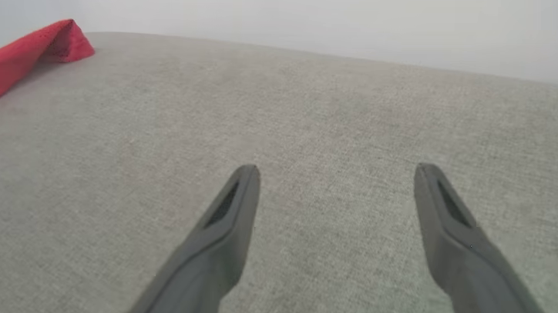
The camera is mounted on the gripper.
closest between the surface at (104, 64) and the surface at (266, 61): the surface at (266, 61)
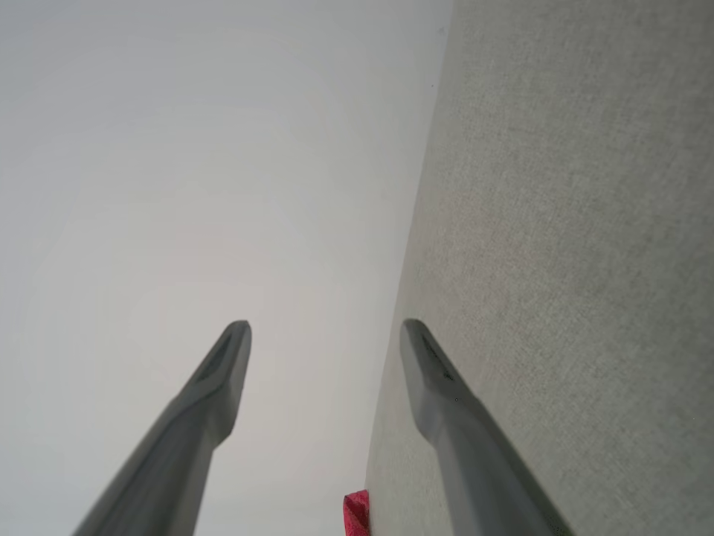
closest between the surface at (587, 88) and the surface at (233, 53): the surface at (587, 88)
